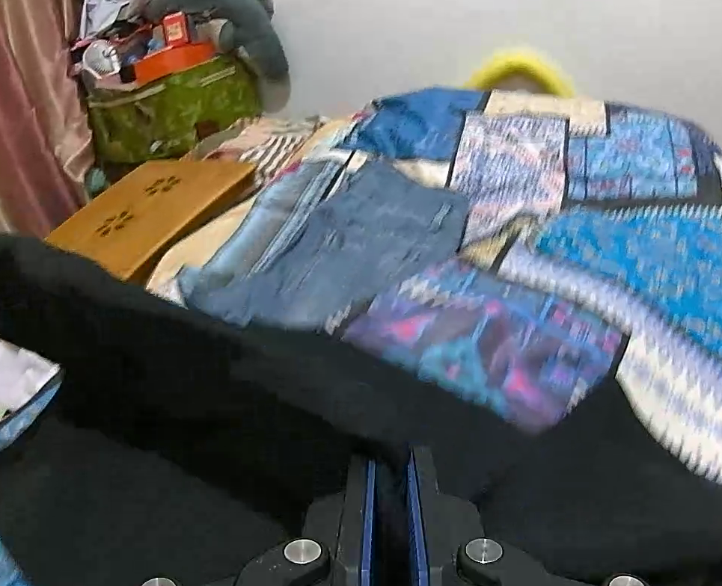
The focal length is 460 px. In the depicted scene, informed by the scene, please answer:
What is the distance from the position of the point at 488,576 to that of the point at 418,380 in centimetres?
19.1

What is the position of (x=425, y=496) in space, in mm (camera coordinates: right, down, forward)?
(14, 44, 93)

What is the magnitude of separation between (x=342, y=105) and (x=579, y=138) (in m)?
1.204

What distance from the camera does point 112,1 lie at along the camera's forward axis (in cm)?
142.8

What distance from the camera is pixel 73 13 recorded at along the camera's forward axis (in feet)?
4.500

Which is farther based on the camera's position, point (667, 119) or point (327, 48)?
point (327, 48)

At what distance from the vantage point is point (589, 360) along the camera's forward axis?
1.005 ft

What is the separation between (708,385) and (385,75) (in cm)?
148.3

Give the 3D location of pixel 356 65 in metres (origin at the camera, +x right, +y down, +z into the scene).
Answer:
(-0.025, -0.824, 1.525)

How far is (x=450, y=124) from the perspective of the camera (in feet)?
2.288

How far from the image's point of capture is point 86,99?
1521 millimetres

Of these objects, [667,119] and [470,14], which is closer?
[667,119]

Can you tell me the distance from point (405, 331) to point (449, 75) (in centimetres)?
135.4

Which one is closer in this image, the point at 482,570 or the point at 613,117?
the point at 482,570

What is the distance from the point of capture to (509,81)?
52.49 inches

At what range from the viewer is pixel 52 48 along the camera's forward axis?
1.335 m

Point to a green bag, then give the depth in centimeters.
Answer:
(166, 108), 138.4 centimeters

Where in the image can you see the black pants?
(218,369)

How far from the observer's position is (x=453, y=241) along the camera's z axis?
1.720 ft
